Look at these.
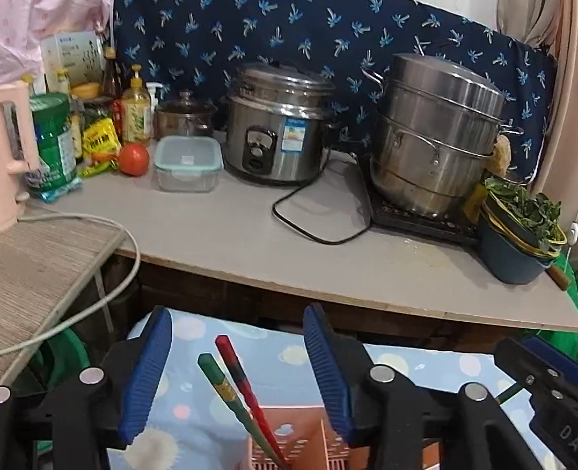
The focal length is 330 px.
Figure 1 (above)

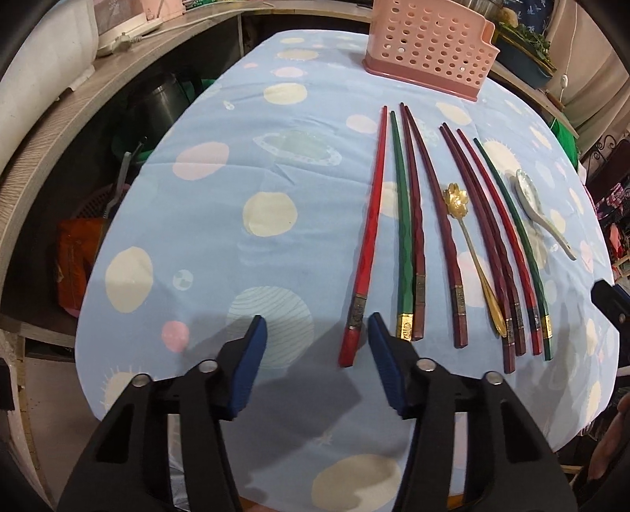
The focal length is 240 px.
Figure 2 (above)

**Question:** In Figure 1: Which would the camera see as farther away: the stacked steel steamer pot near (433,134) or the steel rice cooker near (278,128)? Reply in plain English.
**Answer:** Farther: the steel rice cooker

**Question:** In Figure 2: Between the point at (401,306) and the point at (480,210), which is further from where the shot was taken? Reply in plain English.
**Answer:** The more distant is the point at (480,210).

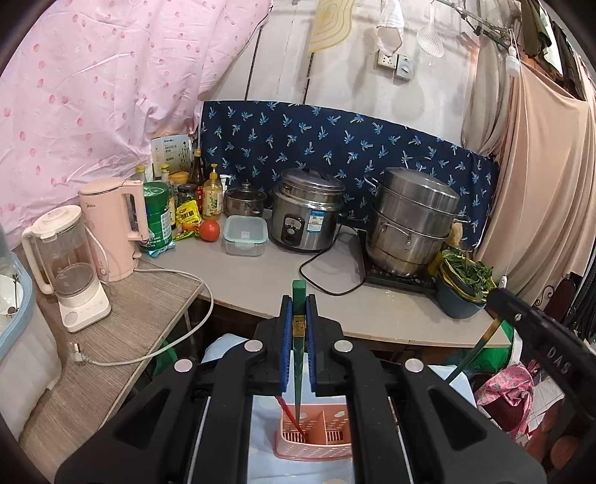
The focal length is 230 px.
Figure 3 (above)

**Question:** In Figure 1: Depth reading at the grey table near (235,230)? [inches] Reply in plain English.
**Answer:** That's 23.6 inches.

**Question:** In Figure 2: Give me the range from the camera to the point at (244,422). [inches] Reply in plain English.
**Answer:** Roughly 4.1 inches from the viewpoint.

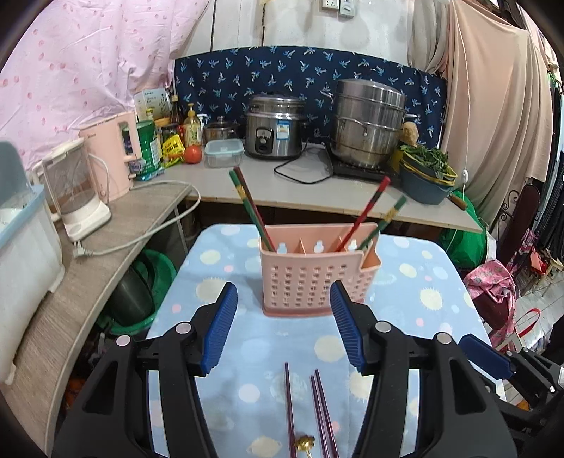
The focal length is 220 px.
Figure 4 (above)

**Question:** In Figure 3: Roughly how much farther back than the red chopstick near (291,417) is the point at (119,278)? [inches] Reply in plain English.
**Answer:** Close to 8.3 inches.

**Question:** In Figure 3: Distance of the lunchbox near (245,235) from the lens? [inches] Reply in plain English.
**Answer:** About 28.7 inches.

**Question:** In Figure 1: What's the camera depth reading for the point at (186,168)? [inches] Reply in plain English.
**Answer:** 25.1 inches from the camera.

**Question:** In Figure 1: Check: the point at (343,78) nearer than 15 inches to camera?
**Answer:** no

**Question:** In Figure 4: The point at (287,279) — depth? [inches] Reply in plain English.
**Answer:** 11.7 inches or so.

